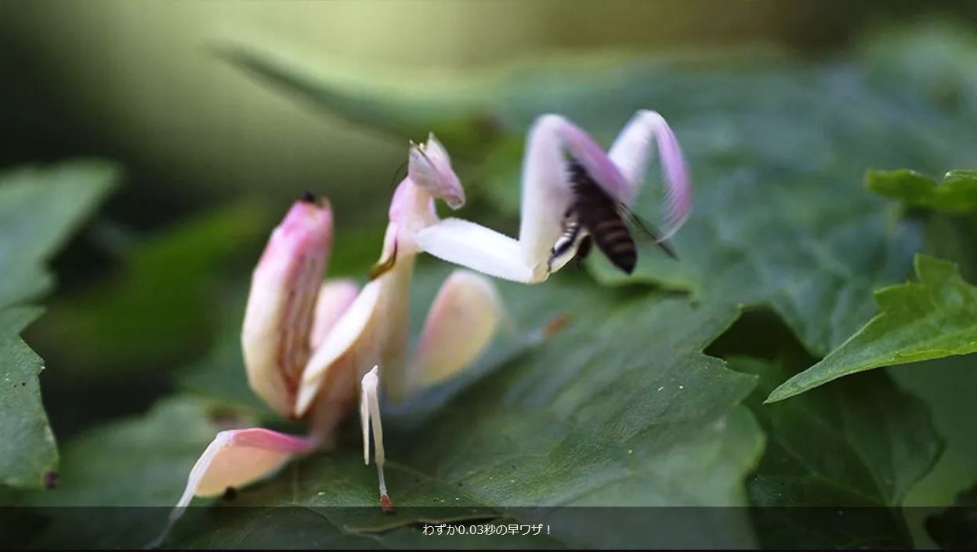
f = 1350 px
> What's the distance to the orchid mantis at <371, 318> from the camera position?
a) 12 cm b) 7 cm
a) 12 cm
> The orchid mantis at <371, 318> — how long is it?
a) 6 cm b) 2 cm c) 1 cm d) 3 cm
a) 6 cm
